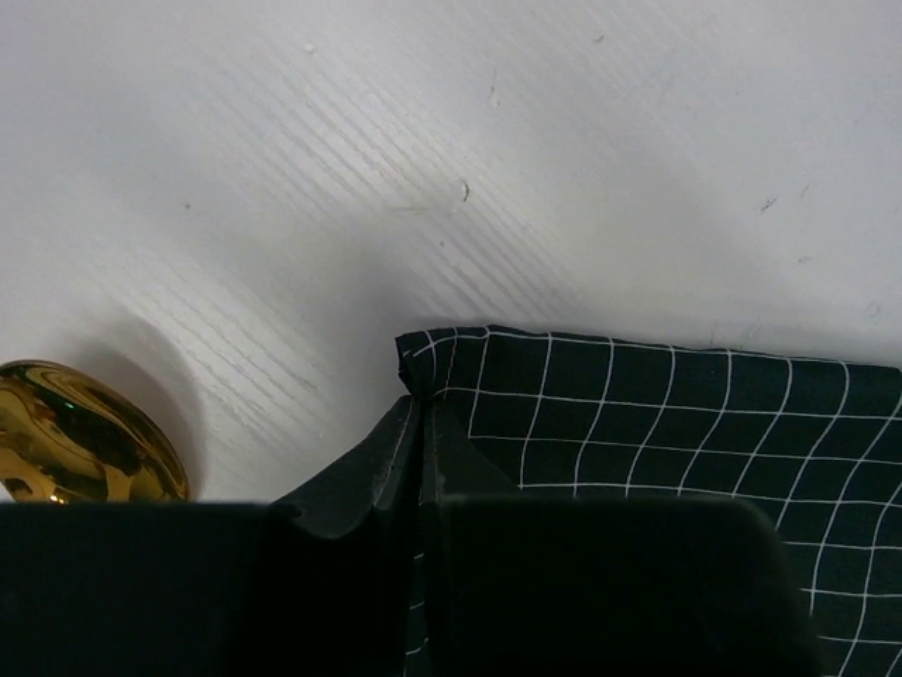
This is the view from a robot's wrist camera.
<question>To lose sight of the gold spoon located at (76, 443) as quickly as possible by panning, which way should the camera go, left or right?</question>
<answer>Right</answer>
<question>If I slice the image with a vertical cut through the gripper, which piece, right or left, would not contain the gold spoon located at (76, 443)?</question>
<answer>Right</answer>
